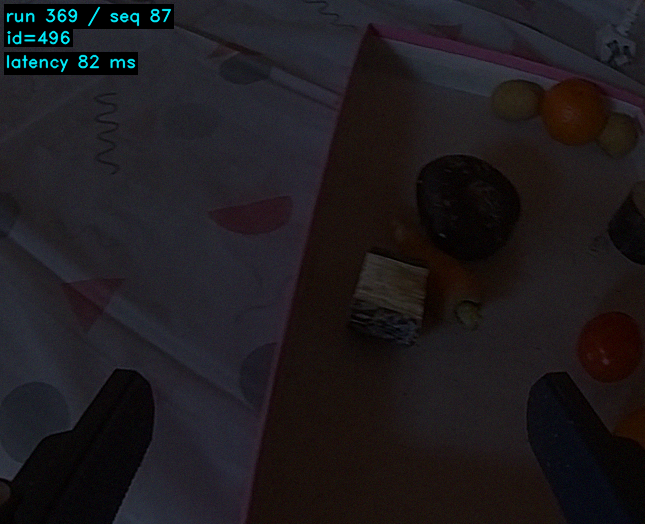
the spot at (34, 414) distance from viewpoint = 18 cm
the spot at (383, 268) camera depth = 20 cm
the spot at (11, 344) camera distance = 20 cm
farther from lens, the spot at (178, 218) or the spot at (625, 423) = The spot at (178, 218)
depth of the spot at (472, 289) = 21 cm
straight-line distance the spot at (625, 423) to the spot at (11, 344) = 23 cm
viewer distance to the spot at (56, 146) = 27 cm
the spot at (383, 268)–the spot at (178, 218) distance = 10 cm
